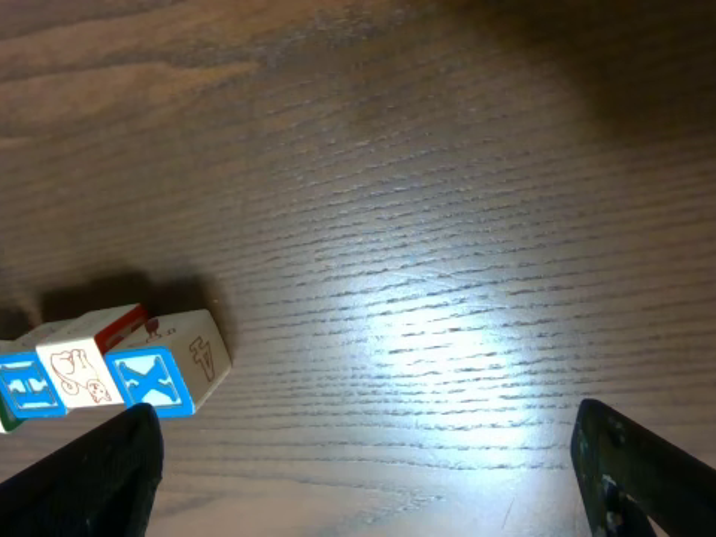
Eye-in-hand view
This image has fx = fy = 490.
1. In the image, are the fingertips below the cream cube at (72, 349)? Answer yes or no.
yes
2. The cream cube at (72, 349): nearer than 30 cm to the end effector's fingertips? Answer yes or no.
yes
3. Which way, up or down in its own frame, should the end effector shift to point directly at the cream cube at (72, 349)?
down
